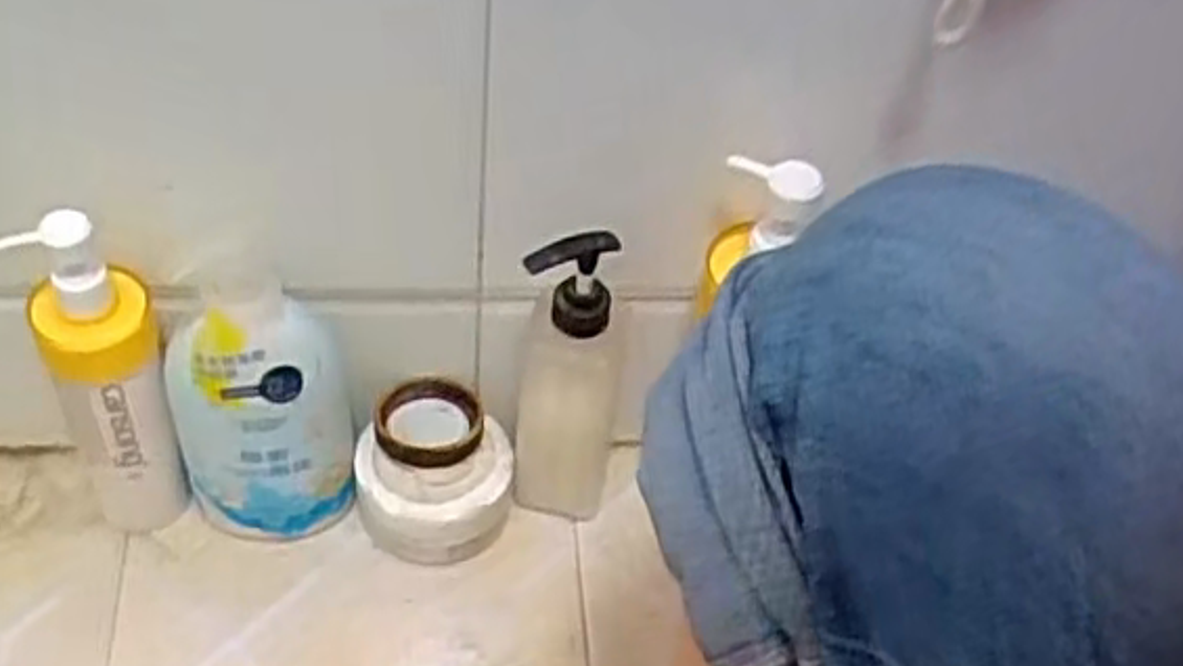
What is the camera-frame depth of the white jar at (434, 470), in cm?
86.6
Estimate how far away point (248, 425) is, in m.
0.768
